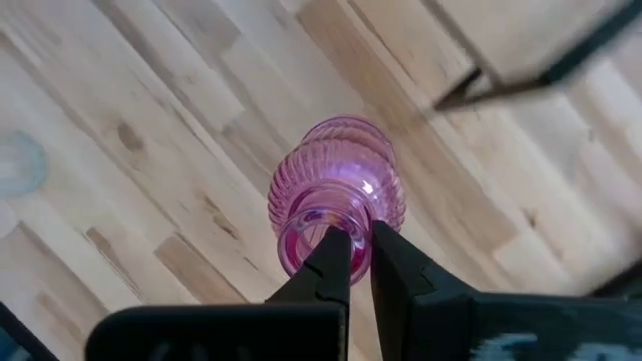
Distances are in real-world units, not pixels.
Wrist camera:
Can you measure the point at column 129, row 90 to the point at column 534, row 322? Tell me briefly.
It's about 36.7cm.

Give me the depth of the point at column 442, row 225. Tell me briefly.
The point at column 442, row 225 sits about 30.7cm away.

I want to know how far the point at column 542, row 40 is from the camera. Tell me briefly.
27.5cm, roughly.

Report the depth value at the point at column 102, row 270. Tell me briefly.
Somewhere near 34.7cm.

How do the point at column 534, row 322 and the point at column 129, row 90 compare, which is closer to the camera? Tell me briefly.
It's the point at column 534, row 322.

